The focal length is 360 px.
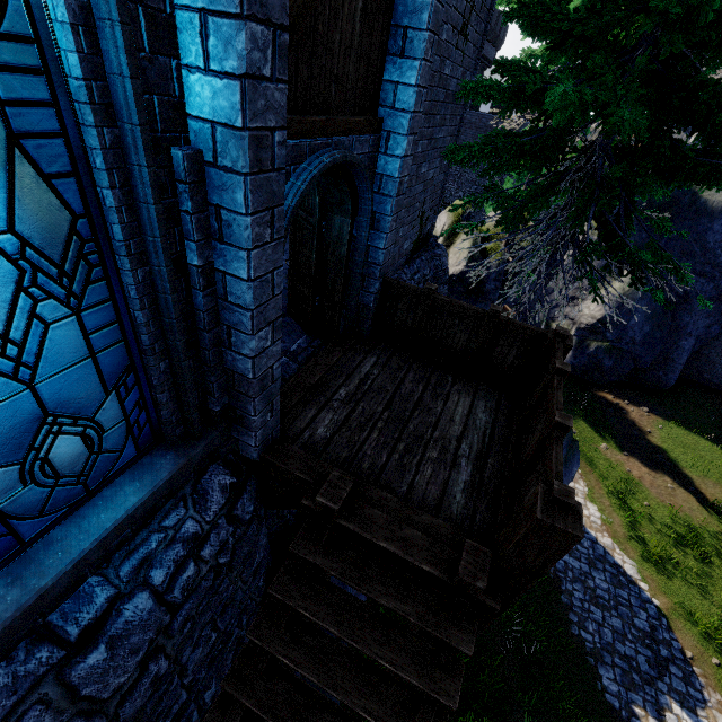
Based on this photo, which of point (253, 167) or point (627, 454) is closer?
point (253, 167)

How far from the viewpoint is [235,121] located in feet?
6.88

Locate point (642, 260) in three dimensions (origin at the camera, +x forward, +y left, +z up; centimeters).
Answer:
(519, -405, 145)

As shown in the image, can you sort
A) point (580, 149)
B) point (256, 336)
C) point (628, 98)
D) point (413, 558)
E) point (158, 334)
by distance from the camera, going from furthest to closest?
1. point (580, 149)
2. point (628, 98)
3. point (413, 558)
4. point (256, 336)
5. point (158, 334)

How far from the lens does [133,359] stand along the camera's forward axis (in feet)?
8.55

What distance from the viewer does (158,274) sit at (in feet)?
7.73

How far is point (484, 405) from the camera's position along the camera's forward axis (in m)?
5.36

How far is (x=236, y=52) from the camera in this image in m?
1.90

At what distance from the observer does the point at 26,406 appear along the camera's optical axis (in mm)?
2061

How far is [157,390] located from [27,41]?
2.08 meters

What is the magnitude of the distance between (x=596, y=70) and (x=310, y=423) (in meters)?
6.53

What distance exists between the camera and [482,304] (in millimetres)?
11289

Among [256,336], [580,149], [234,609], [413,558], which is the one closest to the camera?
[256,336]

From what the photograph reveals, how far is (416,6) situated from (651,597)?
1625 cm

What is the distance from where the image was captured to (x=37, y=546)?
244 cm

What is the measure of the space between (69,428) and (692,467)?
22.2 m

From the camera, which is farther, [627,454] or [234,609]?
[627,454]

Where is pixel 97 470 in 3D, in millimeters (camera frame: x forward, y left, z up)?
(2688, 1961, -819)

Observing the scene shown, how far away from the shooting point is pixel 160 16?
1873mm

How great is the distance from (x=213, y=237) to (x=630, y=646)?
48.6ft

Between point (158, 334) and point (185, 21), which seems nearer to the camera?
point (185, 21)

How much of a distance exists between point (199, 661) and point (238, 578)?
2.68 ft

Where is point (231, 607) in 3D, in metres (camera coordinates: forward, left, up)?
(4.33, 1.55, -2.96)
